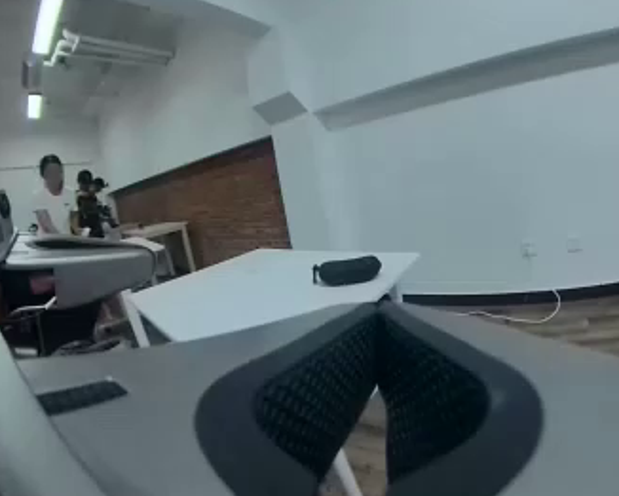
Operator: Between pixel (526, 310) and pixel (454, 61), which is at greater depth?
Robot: Pixel (526, 310).
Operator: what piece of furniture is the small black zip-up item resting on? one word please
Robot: table
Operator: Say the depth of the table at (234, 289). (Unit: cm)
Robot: Approximately 85.9 cm.
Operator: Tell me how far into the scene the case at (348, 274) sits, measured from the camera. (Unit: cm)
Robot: Approximately 72.8 cm.
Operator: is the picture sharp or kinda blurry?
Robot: it's a bit soft and blurry, especially toward the background.
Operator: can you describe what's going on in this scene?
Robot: it's an indoor room with pale walls, a section of brick and tube lights on the ceiling, seen past the dark gripper fingers in front. a white table with a dark case on it sits in the middle. a few people are standing in the background on the left near some other tables and equipment.
